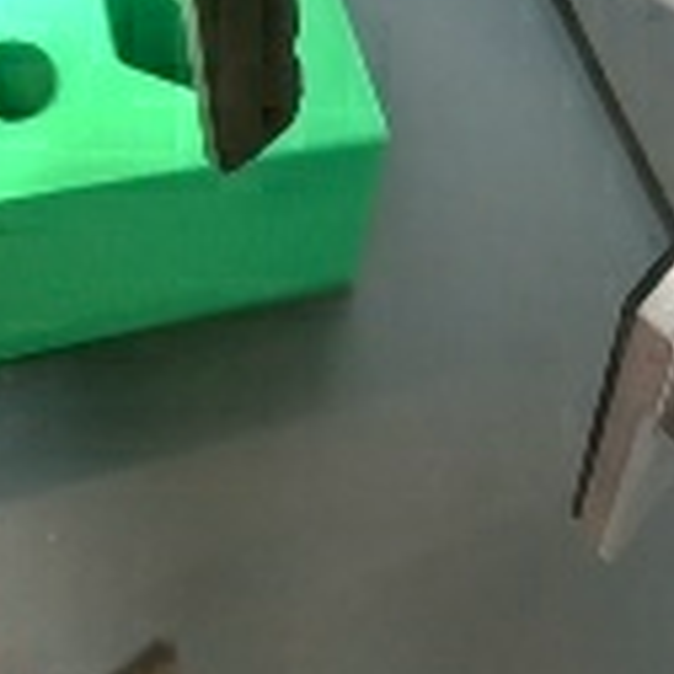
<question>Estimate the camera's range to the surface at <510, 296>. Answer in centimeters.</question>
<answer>28.2 centimeters, roughly.</answer>
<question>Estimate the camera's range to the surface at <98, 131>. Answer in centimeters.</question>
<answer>21.6 centimeters, roughly.</answer>
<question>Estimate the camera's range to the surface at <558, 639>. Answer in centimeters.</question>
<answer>23.0 centimeters, roughly.</answer>
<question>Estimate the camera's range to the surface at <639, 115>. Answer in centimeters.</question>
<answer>31.8 centimeters, roughly.</answer>
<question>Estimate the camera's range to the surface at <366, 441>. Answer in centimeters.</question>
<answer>24.8 centimeters, roughly.</answer>
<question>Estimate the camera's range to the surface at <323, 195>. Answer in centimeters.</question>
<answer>24.0 centimeters, roughly.</answer>
